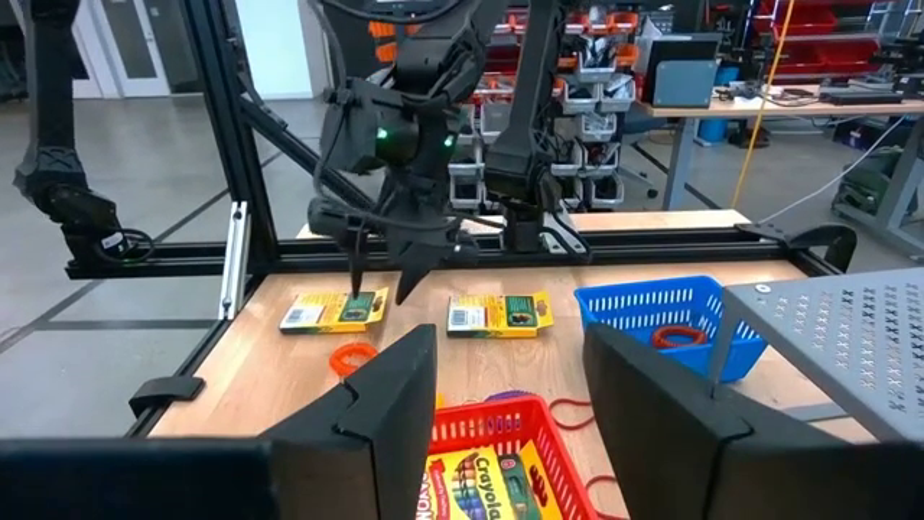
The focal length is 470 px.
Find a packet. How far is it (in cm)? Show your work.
Position in the image: (335, 312)
Edge pixels: (285, 315), (385, 309)
Apparent size = sqrt((385 - 285)^2 + (315 - 309)^2) = 100 px
Actual size: about 11.5 cm
Depth = focal length * actual size / apparent size = 470 * 11.5 / 100 = 54.0 cm
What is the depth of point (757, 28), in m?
3.346
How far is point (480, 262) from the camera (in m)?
0.650
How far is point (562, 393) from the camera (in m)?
0.432
